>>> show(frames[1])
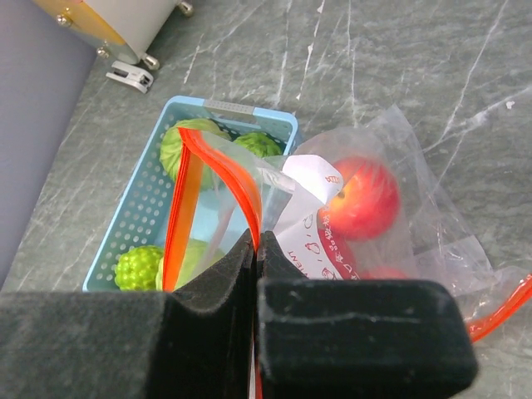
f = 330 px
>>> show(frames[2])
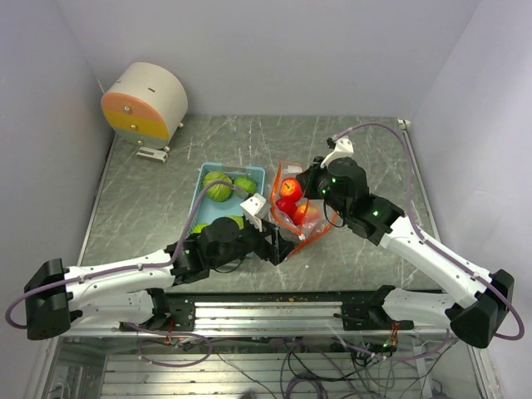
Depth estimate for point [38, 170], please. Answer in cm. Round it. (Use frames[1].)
67 cm
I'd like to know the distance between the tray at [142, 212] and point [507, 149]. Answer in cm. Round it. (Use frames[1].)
46 cm
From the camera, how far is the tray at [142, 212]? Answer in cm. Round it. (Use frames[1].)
46 cm
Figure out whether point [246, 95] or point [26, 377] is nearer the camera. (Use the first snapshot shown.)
Point [26, 377]
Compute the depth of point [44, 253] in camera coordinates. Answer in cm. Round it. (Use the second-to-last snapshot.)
59 cm
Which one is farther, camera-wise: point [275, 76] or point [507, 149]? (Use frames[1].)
Point [275, 76]
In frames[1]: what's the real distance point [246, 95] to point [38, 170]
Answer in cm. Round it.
48 cm
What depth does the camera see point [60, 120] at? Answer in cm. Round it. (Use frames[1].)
69 cm
